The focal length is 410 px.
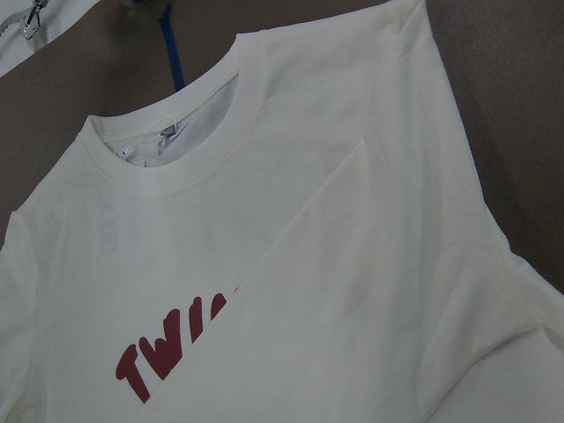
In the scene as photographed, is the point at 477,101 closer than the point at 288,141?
Yes

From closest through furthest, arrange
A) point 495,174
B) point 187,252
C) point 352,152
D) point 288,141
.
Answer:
point 495,174, point 352,152, point 288,141, point 187,252

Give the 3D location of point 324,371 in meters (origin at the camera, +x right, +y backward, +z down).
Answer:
(0.028, -0.276, 0.109)

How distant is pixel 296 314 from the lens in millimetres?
289

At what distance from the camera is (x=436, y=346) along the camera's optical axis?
250 millimetres

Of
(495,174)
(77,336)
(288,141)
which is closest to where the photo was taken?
(495,174)

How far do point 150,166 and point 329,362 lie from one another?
0.225 metres

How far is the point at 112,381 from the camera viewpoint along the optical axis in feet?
1.132

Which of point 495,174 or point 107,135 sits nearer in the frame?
point 495,174

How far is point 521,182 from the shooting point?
0.810 feet

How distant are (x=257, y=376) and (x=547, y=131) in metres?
0.249

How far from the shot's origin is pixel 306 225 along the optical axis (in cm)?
29.8

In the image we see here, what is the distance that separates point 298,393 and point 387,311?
85 millimetres

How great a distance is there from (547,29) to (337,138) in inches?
5.78

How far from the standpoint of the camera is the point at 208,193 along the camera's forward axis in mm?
335

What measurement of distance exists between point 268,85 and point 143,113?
0.127 meters

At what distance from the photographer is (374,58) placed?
0.295 meters

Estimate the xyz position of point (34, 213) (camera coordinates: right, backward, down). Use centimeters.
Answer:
(-25.3, -41.4, 0.4)

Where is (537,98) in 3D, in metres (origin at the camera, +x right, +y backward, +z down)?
(0.156, -0.250, -0.069)

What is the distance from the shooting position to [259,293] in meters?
0.303

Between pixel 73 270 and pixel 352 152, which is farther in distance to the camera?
pixel 73 270

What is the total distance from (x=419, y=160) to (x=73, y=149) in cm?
32.8

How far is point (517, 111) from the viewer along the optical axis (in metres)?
0.253
